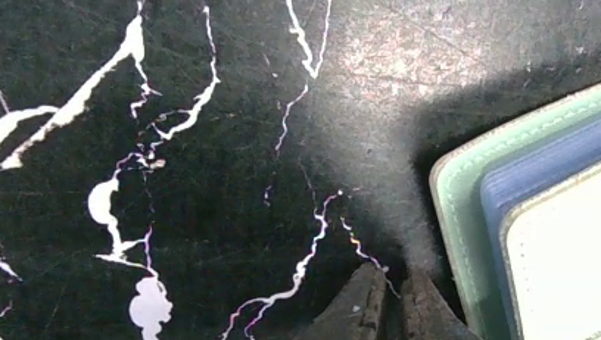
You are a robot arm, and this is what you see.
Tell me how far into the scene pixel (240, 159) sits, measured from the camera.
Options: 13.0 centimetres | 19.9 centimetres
13.0 centimetres
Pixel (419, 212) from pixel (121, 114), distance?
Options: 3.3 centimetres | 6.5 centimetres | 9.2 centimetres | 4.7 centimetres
6.5 centimetres
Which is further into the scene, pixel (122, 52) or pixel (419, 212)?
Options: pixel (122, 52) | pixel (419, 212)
pixel (419, 212)
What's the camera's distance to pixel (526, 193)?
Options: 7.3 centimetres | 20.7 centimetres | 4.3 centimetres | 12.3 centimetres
12.3 centimetres
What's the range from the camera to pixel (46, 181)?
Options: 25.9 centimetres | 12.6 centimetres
12.6 centimetres
